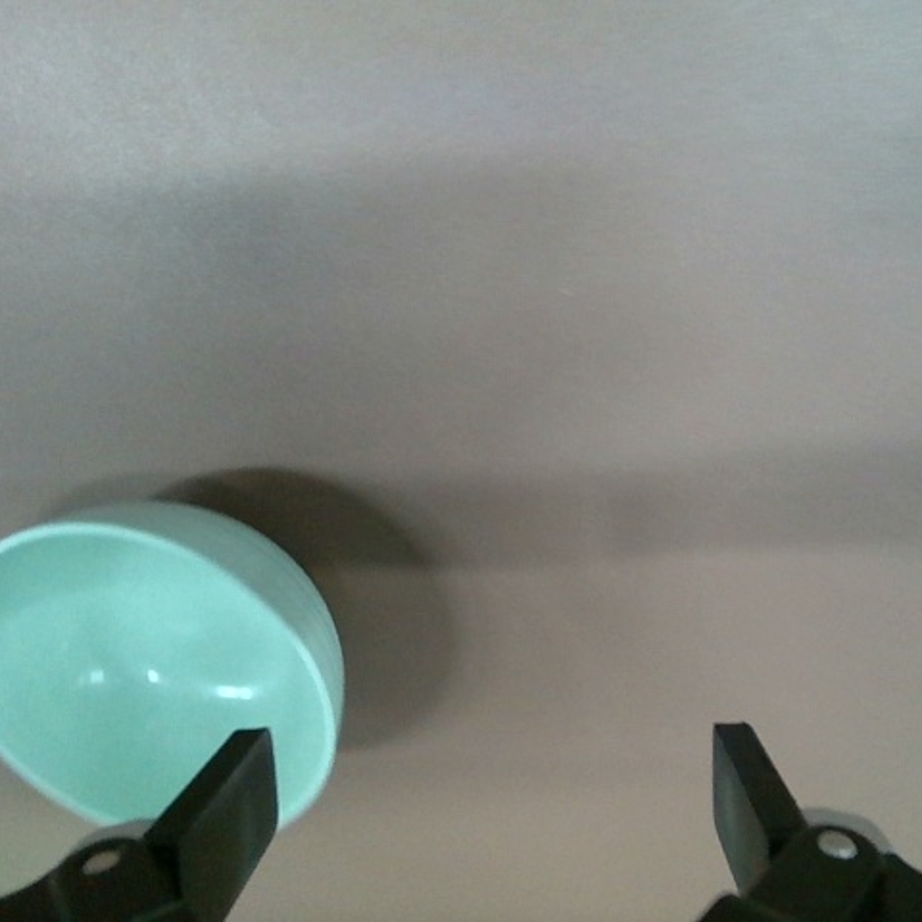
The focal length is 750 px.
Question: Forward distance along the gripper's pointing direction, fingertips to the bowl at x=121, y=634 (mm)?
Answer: 123 mm

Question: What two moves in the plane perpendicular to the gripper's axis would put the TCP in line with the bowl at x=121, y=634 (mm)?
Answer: 153 mm to the left, then 21 mm down

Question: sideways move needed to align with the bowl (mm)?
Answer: 153 mm to the left

